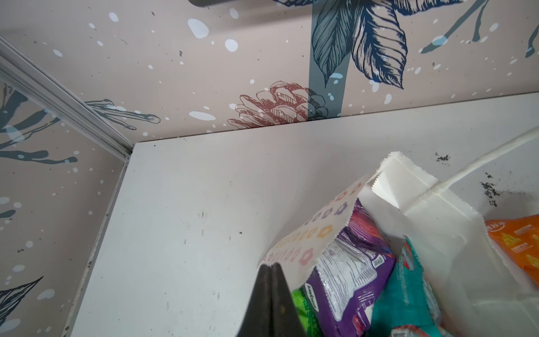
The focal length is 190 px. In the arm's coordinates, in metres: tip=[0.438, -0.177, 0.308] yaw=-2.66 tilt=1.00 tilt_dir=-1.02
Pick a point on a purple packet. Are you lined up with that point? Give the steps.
Purple packet: pixel (345, 283)
Where the gripper would land, going straight down: (285, 281)
Offset right in the picture ≈ 0.059 m
Offset up in the picture ≈ -0.005 m
Picture right, in the arm's axes = (cos(yaw), sin(yaw)) = (cos(-2.66), sin(-2.66)) = (-0.886, -0.463)
Picture up, in the arm's axes = (-sin(yaw), cos(yaw)) = (0.463, -0.886)
Move = offset right × picture right + offset up × picture up = 0.059 × (-0.886, -0.463) + (-0.005) × (0.463, -0.886) = (-0.055, -0.023) m
Target = tip + move = (0.438, -0.177) + (-0.055, -0.023) = (0.383, -0.200) m
Distance to move = √((-0.055)² + (-0.023)²) = 0.060 m
Lined up (within 0.02 m)? 0.060 ≥ 0.02, so no
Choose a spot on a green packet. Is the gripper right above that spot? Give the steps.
Green packet: pixel (307, 318)
Where the gripper would land, going straight down: (285, 281)
Offset right in the picture ≈ 0.024 m
Offset up in the picture ≈ -0.030 m
Picture right, in the arm's axes = (cos(yaw), sin(yaw)) = (cos(-2.66), sin(-2.66)) = (-0.886, -0.463)
Picture up, in the arm's axes = (-sin(yaw), cos(yaw)) = (0.463, -0.886)
Move = offset right × picture right + offset up × picture up = 0.024 × (-0.886, -0.463) + (-0.030) × (0.463, -0.886) = (-0.035, 0.015) m
Target = tip + move = (0.438, -0.177) + (-0.035, 0.015) = (0.403, -0.162) m
Distance to move = √((-0.035)² + 0.015²) = 0.038 m
Lined up (within 0.02 m)? 0.038 ≥ 0.02, so no
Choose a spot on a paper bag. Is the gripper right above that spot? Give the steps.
Paper bag: pixel (485, 294)
Where the gripper would land, going straight down: (285, 281)
Offset right in the picture ≈ 0.154 m
Offset up in the picture ≈ -0.012 m
Picture right, in the arm's axes = (cos(yaw), sin(yaw)) = (cos(-2.66), sin(-2.66)) = (-0.886, -0.463)
Picture up, in the arm's axes = (-sin(yaw), cos(yaw)) = (0.463, -0.886)
Move = offset right × picture right + offset up × picture up = 0.154 × (-0.886, -0.463) + (-0.012) × (0.463, -0.886) = (-0.142, -0.061) m
Target = tip + move = (0.438, -0.177) + (-0.142, -0.061) = (0.296, -0.238) m
Distance to move = √((-0.142)² + (-0.061)²) = 0.155 m
Lined up (within 0.02 m)? 0.155 ≥ 0.02, so no
